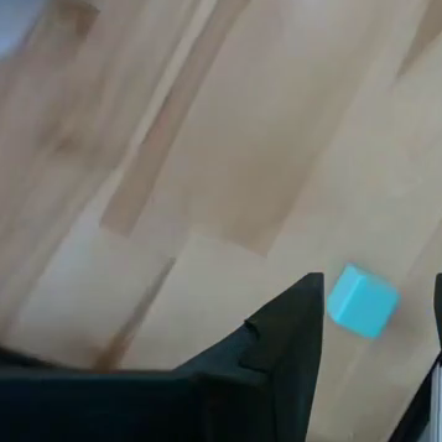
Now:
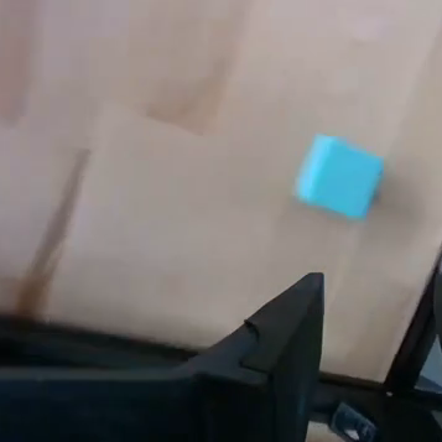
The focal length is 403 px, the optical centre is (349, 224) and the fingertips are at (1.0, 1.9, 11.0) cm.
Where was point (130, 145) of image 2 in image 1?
[207, 258]
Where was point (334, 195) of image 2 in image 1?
[357, 316]
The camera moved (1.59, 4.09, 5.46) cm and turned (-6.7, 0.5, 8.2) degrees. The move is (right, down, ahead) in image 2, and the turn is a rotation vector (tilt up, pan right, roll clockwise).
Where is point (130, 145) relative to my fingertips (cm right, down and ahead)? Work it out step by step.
In image 1: (207, 258)
Lens distortion: small
Without the rotation = (207, 258) rotated by (6.7, -0.5, -8.2) degrees = (207, 231)
Shift in y = 231 - 145 = 86 px
Pixels from centre = 231 - 224 = 7 px
Depth = (focal length * move down - pixels from centre * move ahead) / shift = (403 * 4.09 - 7 * 5.46) / 86 = (1648.27 - 38.22) / 86 = 1610.05 / 86 = 18.7 cm
Right of the camera = (x - centre x) * depth / focal length = (130 - 349) * 18.7 / 403 = -10.2 cm
Down from the camera = (y - centre y) * depth / focal length = (145 - 224) * 18.7 / 403 = -3.7 cm
Offset = (right, down, depth) - fingertips = (-10.2, -3.7, 18.7) - (1.0, 1.9, 11.0) = (-11.2, -5.6, 7.7) cm
Between the fingers? no
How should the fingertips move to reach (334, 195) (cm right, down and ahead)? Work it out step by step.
In image 1: (357, 316)
Lens distortion: small
Without the rotation = (357, 316) rotated by (6.7, -0.5, -8.2) degrees = (363, 266)
Shift in y = 266 - 195 = 71 px
Pixels from centre = 266 - 224 = 42 px
Depth = (focal length * move down - pixels from centre * move ahead) / shift = (403 * 4.09 - 42 * 5.46) / 71 = (1648.27 - 229.32) / 71 = 1418.95 / 71 = 20.0 cm
Right of the camera = (x - centre x) * depth / focal length = (334 - 349) * 20.0 / 403 = -0.7 cm
Down from the camera = (y - centre y) * depth / focal length = (195 - 224) * 20.0 / 403 = -1.4 cm
Offset = (right, down, depth) - fingertips = (-0.7, -1.4, 20.0) - (1.0, 1.9, 11.0) = (-1.7, -3.3, 9.0) cm
Between the fingers? no
